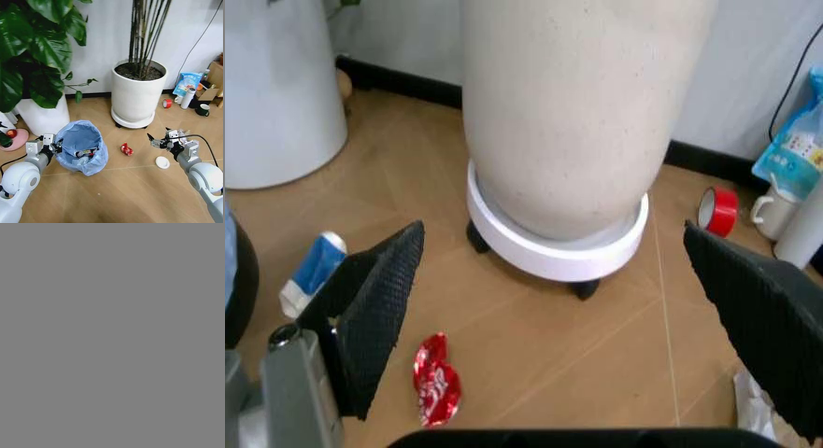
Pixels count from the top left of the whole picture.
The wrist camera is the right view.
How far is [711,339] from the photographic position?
57.9 cm

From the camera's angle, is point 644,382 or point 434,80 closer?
point 644,382

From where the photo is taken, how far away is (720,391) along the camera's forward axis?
516 millimetres

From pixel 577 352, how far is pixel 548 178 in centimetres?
24.4

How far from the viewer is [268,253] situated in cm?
59.3

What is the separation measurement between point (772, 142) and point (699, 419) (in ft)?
1.966

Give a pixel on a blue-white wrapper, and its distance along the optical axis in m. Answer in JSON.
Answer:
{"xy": [311, 271], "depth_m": 0.513}

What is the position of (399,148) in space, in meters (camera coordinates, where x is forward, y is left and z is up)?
(0.848, 0.343, 0.163)

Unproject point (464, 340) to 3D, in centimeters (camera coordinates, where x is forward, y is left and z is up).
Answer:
(52.8, 9.8, -15.1)

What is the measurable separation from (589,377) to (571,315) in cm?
9.6

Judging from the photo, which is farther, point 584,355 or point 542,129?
point 584,355

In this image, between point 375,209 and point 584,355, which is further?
point 375,209

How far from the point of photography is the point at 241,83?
0.582 metres

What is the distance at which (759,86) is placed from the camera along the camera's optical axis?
0.799 metres

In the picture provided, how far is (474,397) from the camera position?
1.549 feet

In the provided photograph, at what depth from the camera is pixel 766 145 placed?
33.75 inches

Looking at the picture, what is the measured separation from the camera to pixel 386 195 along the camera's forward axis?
0.730 meters

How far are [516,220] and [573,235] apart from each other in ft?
0.347
